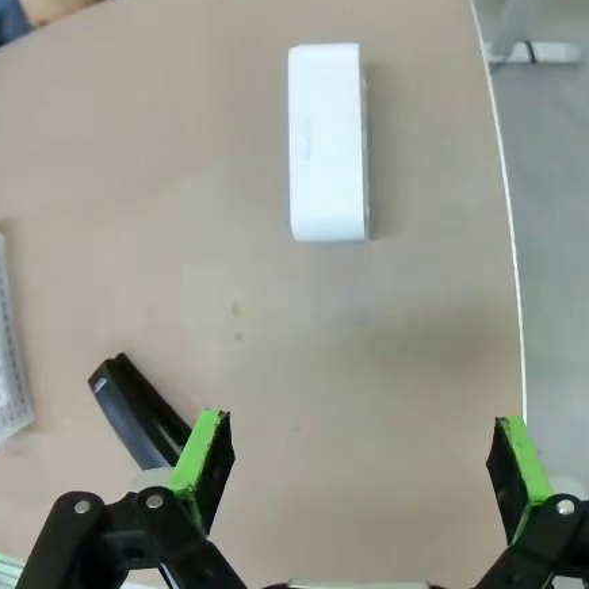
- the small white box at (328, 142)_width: 5.0 centimeters
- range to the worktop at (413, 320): 37.0 centimeters
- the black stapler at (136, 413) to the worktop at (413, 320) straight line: 23.2 centimeters
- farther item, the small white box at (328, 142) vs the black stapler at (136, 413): the black stapler
